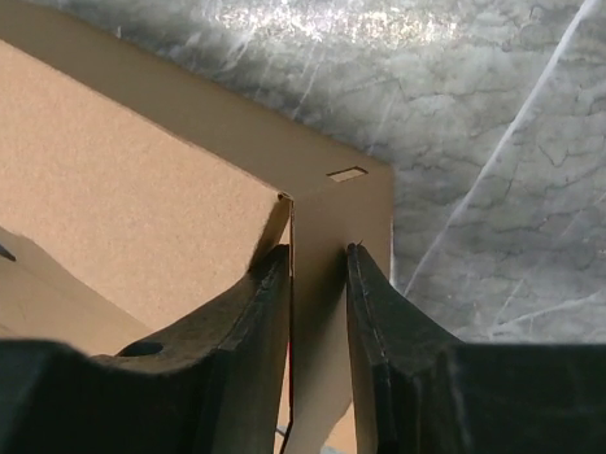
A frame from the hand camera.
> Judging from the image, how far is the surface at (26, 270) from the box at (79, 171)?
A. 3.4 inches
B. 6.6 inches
B
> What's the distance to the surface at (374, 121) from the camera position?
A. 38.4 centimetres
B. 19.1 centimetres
B
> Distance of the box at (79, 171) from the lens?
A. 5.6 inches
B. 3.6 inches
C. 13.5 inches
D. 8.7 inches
A
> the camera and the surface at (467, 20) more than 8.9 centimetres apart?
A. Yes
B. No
A
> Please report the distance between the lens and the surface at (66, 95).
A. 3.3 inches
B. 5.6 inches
B
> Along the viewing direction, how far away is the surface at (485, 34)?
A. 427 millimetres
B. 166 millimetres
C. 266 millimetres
B
